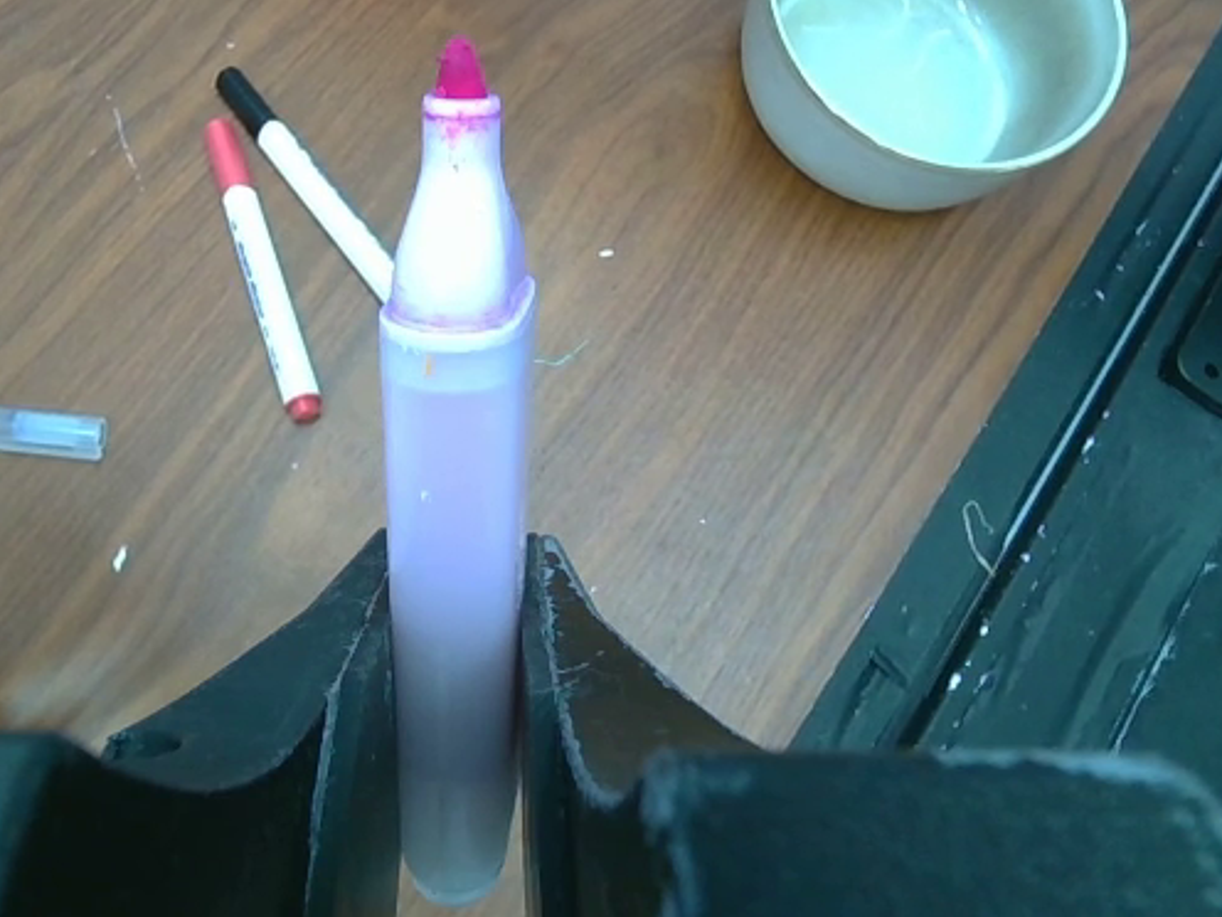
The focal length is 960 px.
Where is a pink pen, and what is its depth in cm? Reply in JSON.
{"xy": [459, 316], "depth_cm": 9.0}
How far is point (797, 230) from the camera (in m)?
0.395
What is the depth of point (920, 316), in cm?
39.2
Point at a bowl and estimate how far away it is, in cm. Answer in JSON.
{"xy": [934, 33], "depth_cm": 41.9}
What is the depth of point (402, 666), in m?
0.103
